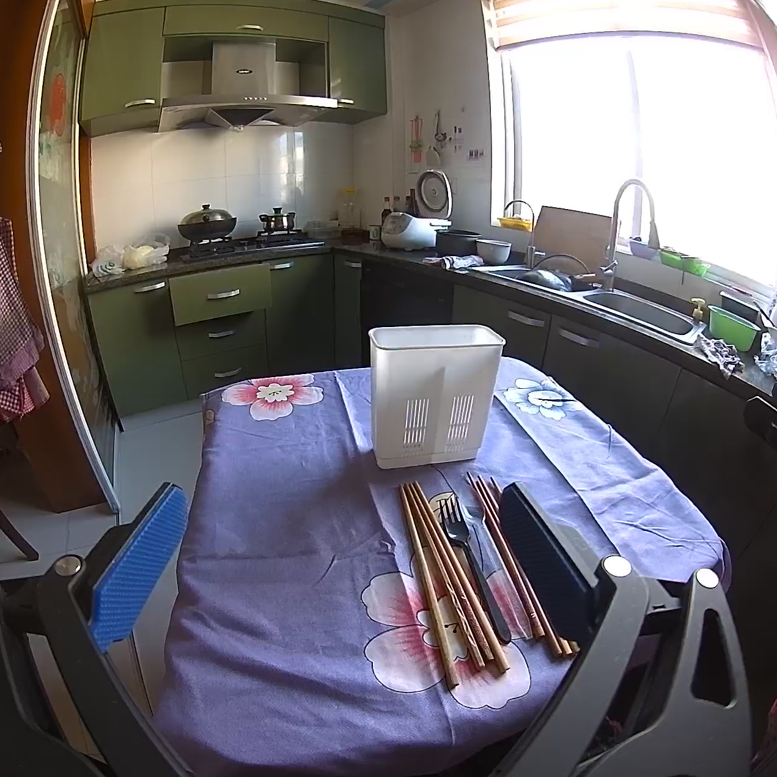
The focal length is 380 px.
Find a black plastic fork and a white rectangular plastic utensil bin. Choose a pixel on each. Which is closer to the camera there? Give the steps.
Black plastic fork: at (455, 530), depth: about 34.7 cm
White rectangular plastic utensil bin: at (435, 375), depth: about 38.5 cm
Comparison: 34.7 < 38.5
Closer to the camera: black plastic fork
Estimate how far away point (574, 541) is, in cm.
7.2
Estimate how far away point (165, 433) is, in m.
1.757
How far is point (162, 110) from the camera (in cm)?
128.3
